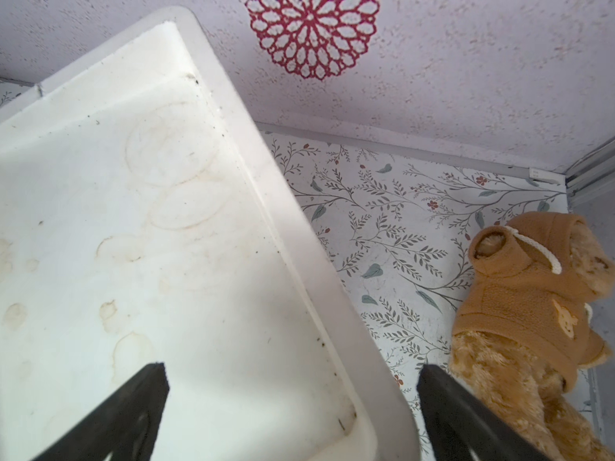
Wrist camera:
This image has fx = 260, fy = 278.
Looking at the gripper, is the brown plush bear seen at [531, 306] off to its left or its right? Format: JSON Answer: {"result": "right"}
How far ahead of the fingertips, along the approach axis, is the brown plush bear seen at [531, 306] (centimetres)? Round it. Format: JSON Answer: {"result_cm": 15}
